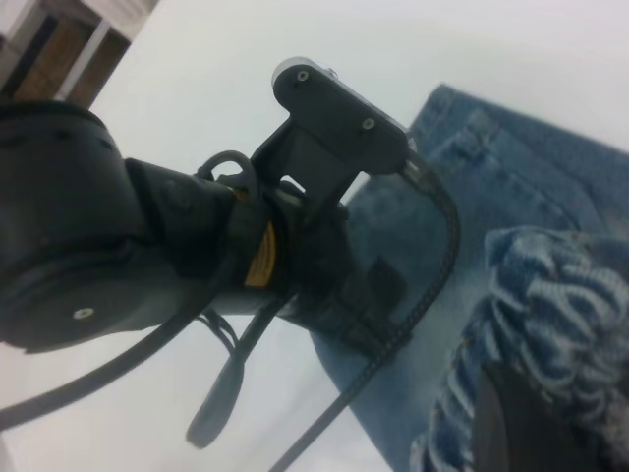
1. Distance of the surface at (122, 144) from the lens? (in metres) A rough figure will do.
Around 0.68 meters.
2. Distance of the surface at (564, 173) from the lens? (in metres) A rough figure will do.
Around 0.37 meters.
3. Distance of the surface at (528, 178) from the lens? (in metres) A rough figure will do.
Around 0.38 meters.
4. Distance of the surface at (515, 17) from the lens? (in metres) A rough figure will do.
Around 0.43 meters.
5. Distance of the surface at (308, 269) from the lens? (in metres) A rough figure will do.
Around 0.29 meters.
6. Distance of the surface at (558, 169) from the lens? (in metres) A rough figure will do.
Around 0.37 meters.
